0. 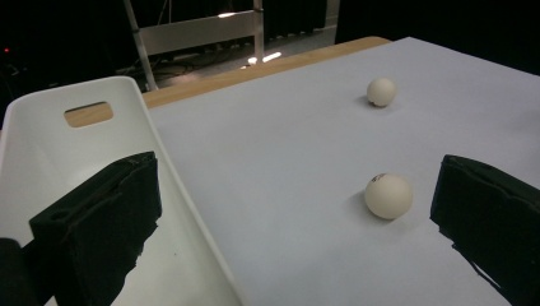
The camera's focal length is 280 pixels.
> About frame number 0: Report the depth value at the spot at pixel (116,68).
181.0 centimeters
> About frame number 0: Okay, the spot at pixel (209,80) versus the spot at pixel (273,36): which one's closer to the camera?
The spot at pixel (209,80)
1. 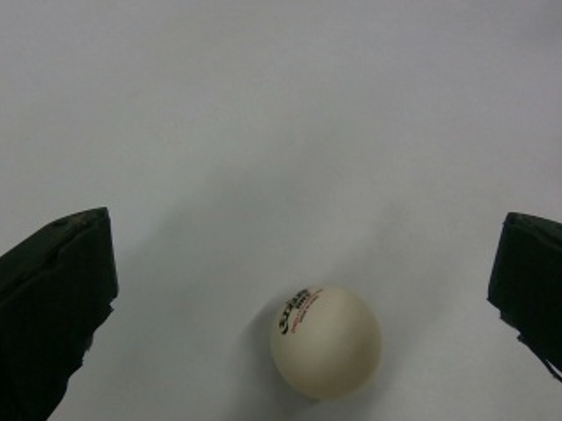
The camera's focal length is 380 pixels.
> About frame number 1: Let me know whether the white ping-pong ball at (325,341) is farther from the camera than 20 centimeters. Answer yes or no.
No
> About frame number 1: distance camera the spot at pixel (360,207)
18.7 centimeters
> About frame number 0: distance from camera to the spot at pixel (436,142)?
34.0 centimeters
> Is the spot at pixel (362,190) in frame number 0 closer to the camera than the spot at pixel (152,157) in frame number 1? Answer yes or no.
No
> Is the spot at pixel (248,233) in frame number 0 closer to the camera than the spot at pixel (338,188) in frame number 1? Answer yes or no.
No
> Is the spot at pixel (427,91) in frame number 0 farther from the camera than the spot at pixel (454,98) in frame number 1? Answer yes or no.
Yes
